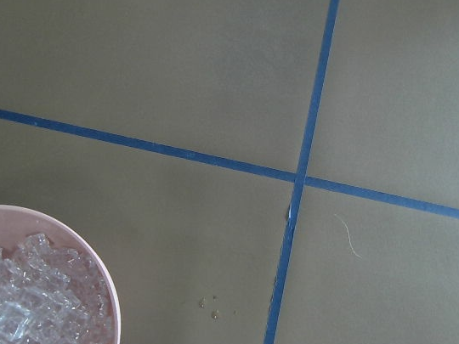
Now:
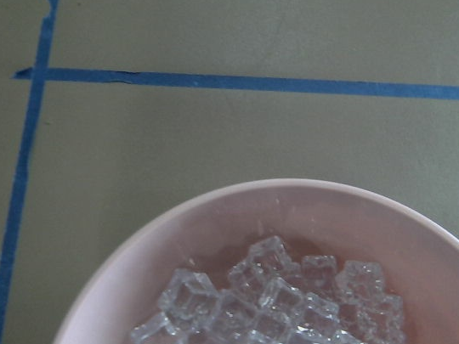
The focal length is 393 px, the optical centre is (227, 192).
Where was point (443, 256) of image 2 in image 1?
[95, 259]
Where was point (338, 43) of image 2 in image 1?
[136, 112]
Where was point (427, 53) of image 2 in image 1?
[192, 128]
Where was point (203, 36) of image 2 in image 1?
[48, 92]
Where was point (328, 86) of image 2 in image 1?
[122, 140]
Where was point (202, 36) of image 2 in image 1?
[47, 91]
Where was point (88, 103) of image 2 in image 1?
out of view
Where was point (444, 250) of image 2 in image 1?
[93, 256]
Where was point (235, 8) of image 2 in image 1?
[73, 75]
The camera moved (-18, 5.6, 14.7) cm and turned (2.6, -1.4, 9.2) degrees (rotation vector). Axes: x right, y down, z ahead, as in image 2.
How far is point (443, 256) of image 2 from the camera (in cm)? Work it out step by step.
Same point in image 1: (95, 259)
Lens distortion: small
Corrected for the turn = (95, 259) rotated by (-2.6, 1.4, -9.2) degrees = (118, 296)
Parallax in x = 118 − 443 = -325 px
Pixels from centre = 118 − 227 = -109 px
Depth = (focal length × move right − pixels from centre × move ahead) / parallax = (393 × (-18) − (-109) × 14.7) / (-325) = (-7074 − (-1602.3)) / (-325) = -5471.7 / (-325) = 16.8 cm
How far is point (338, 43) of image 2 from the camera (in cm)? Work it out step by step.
Same point in image 1: (136, 112)
Lens distortion: small
Corrected for the turn = (136, 112) rotated by (-2.6, 1.4, -9.2) degrees = (137, 145)
Parallax in x = 137 − 338 = -201 px
Pixels from centre = 137 − 227 = -90 px
Depth = (focal length × move right − pixels from centre × move ahead) / parallax = (393 × (-18) − (-90) × 14.7) / (-201) = (-7074 − (-1323)) / (-201) = -5751 / (-201) = 28.6 cm
